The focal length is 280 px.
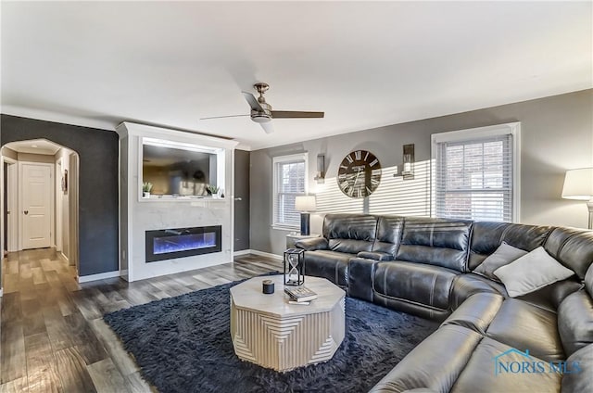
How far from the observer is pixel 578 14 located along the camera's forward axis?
70.8 inches

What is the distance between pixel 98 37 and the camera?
2.05m

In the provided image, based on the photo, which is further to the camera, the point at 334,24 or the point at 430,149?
the point at 430,149

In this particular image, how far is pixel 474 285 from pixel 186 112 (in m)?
3.93

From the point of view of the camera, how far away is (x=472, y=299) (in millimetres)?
2248

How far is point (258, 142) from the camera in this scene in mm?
5848

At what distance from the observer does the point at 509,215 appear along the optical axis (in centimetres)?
340

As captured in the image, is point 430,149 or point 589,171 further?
point 430,149

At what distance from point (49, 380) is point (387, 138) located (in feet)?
14.9

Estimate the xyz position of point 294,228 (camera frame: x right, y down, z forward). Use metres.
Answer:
(-0.05, 0.64, 5.67)

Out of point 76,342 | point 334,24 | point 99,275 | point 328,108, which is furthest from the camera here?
point 99,275

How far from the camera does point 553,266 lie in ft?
7.51

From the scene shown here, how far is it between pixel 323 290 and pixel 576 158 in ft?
9.79

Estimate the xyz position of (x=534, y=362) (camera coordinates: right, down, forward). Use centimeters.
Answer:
(114, 80, 136)

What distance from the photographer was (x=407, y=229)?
380 centimetres

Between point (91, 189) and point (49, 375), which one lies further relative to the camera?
point (91, 189)

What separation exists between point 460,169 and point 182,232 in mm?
4459

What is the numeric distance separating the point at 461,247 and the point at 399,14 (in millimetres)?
2618

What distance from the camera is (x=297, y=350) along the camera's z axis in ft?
6.75

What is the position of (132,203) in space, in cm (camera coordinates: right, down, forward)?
(-251, 11, 434)

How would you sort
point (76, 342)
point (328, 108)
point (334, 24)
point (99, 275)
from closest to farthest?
point (334, 24), point (76, 342), point (328, 108), point (99, 275)

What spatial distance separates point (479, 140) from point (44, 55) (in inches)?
181

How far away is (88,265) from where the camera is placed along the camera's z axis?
4324 millimetres
